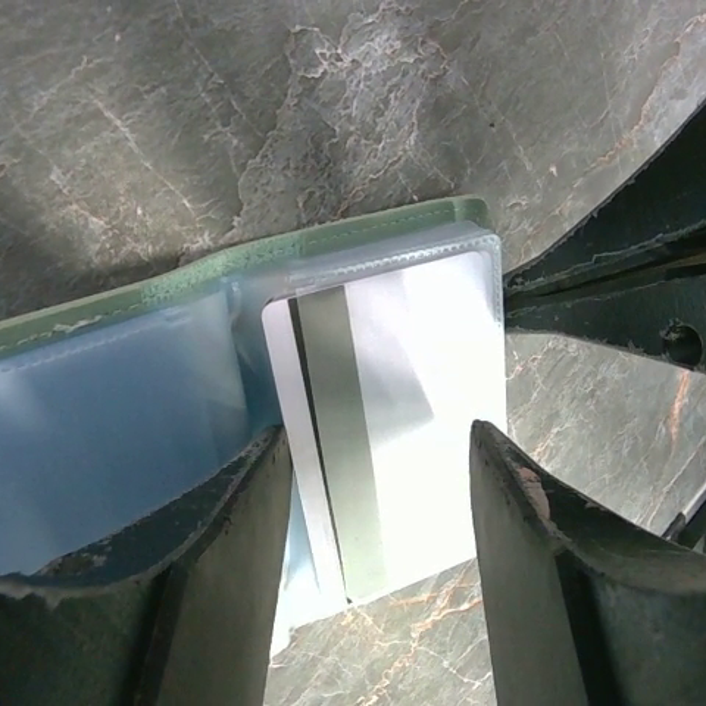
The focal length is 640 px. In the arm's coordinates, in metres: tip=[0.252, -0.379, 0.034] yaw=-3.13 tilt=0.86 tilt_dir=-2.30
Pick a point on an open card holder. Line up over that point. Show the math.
Open card holder: pixel (341, 243)
Going straight down, the gripper lands at: (372, 431)
Error right in the picture ≈ 0.005 m, ignoring height (the point only appears left of the landing spot because of the viewpoint)
Error up in the picture ≈ 0.042 m
Picture right, in the arm's axes = (cos(yaw), sin(yaw)) = (cos(-3.13), sin(-3.13)) = (-1.000, -0.012)
Picture up, in the arm's axes = (-sin(yaw), cos(yaw)) = (0.012, -1.000)
Move = error right × picture right + error up × picture up = 0.005 × (-1.000, -0.012) + 0.042 × (0.012, -1.000) = (-0.004, -0.042) m
Target = tip + move = (0.252, -0.379) + (-0.004, -0.042) = (0.248, -0.421) m
Length of the move = √((-0.004)² + (-0.042)²) = 0.042 m
Lined up to begin with (within 0.02 m)? 0.042 ≥ 0.02, so no
